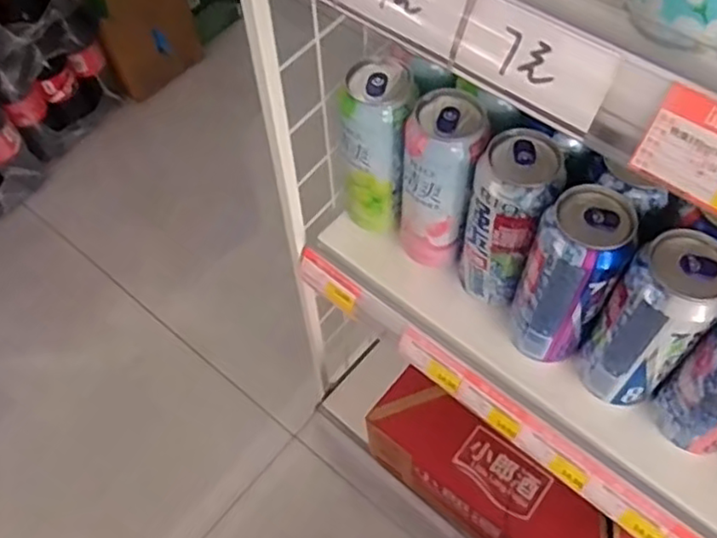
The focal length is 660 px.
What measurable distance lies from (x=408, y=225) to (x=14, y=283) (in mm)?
1017

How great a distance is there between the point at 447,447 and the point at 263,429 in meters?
0.78

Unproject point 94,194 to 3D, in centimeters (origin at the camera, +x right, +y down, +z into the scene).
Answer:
(-55.1, -15.6, 138.3)

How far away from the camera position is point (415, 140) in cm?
50.4

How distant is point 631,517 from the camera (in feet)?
1.71

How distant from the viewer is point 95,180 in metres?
1.38

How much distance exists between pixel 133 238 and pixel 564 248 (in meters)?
1.14

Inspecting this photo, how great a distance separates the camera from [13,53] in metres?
1.19

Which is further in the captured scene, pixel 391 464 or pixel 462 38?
pixel 391 464

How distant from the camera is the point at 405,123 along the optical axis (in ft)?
1.69

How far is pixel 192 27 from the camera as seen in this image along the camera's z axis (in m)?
1.42

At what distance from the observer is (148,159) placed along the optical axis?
1.41 m

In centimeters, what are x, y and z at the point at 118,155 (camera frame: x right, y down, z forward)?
(-50.9, -24.1, 140.5)

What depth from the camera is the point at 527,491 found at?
2.434 ft

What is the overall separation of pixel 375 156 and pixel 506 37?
26.6cm

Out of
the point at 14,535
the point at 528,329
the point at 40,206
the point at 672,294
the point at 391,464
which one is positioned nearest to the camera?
the point at 672,294

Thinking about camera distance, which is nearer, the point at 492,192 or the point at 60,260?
the point at 492,192

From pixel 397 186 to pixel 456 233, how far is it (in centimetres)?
6.7

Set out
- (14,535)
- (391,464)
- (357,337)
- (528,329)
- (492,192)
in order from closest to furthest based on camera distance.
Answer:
(492,192)
(528,329)
(391,464)
(357,337)
(14,535)

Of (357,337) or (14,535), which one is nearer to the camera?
(357,337)

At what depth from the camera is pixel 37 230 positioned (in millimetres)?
1336

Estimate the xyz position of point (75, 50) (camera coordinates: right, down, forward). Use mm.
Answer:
(-563, -434, 1314)

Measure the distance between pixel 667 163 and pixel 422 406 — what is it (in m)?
0.58
